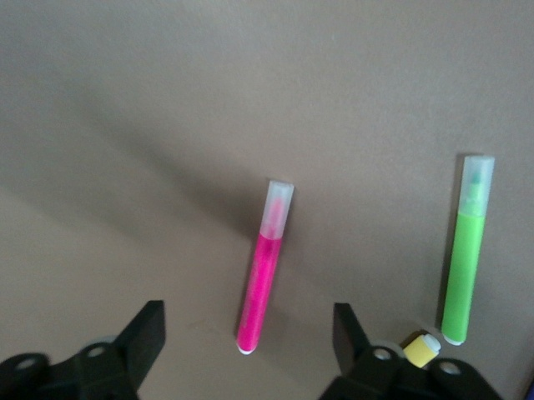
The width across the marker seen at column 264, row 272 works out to 0.016 m.
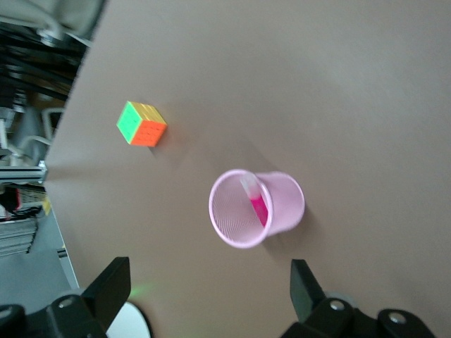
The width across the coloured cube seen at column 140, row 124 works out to 0.086 m.
